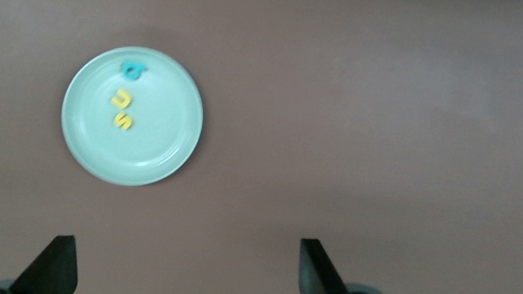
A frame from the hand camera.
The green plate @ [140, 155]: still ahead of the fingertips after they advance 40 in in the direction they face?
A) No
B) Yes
A

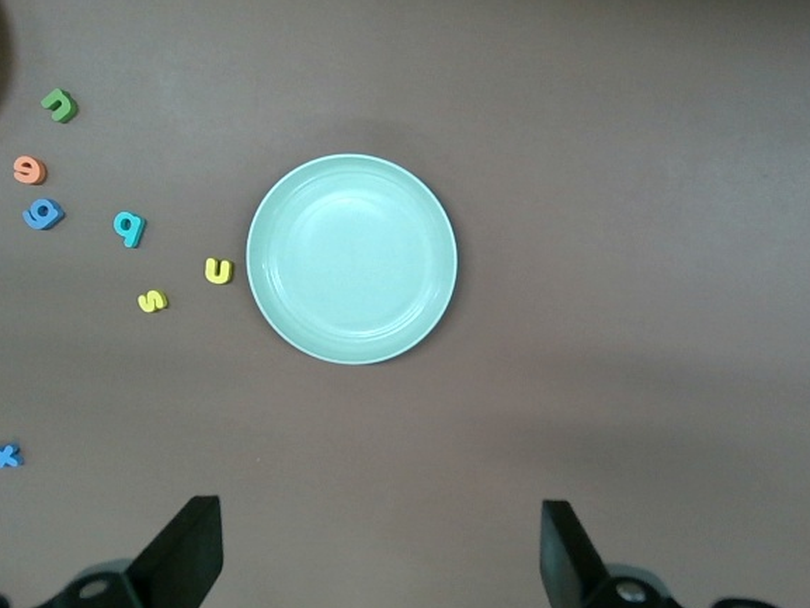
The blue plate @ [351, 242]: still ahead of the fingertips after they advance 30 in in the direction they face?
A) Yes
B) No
B

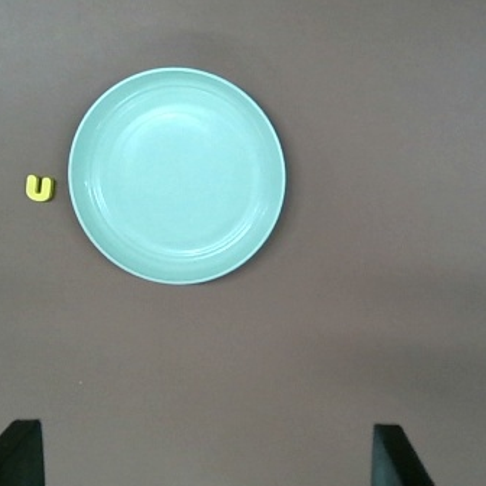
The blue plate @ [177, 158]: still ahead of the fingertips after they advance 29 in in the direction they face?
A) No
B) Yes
A

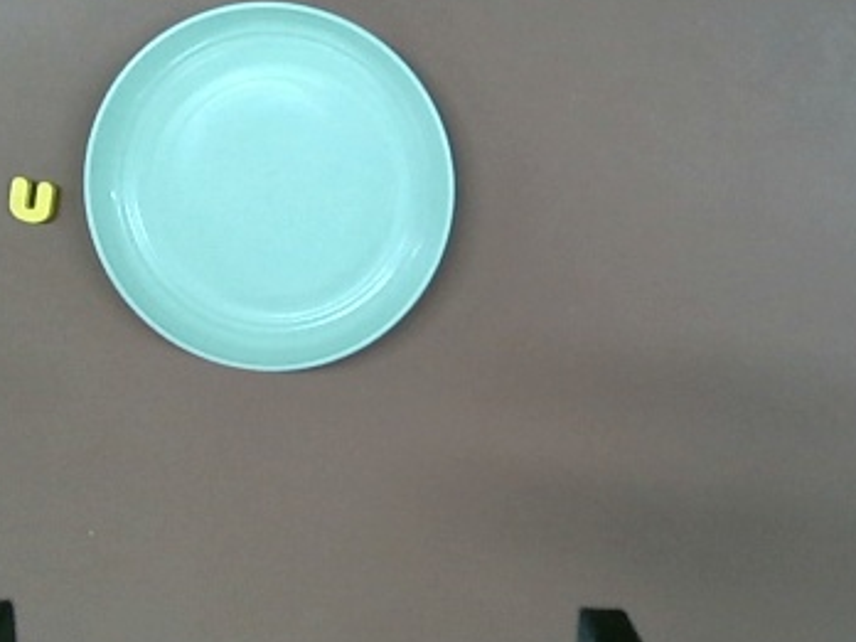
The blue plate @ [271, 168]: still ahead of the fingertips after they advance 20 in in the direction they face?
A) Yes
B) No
B

